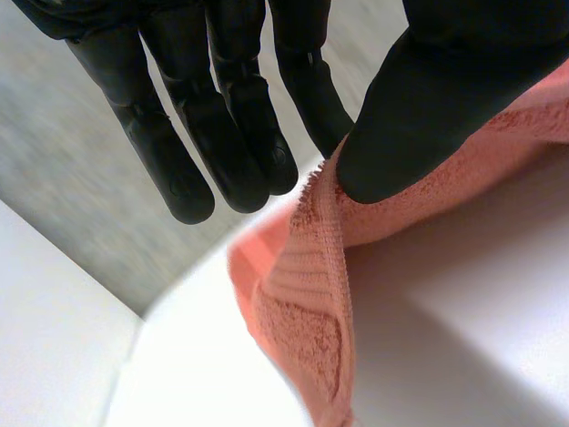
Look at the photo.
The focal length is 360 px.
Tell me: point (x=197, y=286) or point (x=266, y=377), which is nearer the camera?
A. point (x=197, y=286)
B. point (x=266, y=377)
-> B.
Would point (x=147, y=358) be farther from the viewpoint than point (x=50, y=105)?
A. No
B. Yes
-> A.
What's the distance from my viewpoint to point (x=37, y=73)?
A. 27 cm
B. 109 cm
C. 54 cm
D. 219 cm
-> C.
